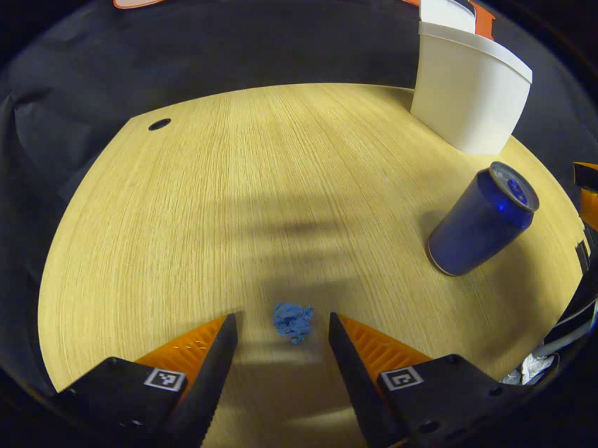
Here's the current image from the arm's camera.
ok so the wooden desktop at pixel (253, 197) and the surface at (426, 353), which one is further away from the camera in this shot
I'd go with the wooden desktop at pixel (253, 197).
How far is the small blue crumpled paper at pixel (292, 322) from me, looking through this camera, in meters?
Maybe 0.146m.
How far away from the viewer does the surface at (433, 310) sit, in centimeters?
I'd say 15.4cm.
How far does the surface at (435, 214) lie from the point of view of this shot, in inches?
Its depth is about 8.4in.
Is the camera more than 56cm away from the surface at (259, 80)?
No
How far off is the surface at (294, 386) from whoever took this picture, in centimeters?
Looks like 12.1cm.
